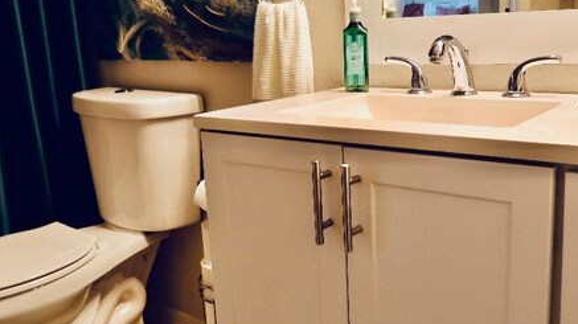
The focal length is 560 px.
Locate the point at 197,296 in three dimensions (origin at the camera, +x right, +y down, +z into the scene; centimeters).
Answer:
(-30, 45, 192)

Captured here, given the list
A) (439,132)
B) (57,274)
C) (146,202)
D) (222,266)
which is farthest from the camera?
(146,202)

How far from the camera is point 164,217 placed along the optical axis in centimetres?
167

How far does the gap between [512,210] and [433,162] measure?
12cm

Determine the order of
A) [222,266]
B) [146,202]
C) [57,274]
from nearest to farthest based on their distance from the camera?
[222,266] → [57,274] → [146,202]

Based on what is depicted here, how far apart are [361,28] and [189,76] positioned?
2.17 ft

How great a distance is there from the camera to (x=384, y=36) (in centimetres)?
129

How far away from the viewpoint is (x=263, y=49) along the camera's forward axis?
4.53 feet

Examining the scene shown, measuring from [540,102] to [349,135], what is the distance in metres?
0.40

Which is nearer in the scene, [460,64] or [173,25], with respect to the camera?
[460,64]

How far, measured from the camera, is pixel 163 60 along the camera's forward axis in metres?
1.76

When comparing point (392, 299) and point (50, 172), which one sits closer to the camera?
point (392, 299)

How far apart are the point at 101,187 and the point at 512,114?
1.22 m

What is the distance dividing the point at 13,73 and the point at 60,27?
8.5 inches

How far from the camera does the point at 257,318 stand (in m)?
1.03

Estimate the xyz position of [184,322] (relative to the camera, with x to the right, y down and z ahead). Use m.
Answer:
(-0.35, 0.55, 1.98)

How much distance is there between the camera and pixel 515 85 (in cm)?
106

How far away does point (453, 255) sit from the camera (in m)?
0.76

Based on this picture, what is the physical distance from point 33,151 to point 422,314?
1.38 meters

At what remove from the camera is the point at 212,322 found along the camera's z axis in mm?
1425

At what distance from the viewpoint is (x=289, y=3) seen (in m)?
1.35

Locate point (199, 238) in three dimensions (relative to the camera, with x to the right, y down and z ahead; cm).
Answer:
(-29, 25, 186)

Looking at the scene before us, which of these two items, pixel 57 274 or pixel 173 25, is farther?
pixel 173 25
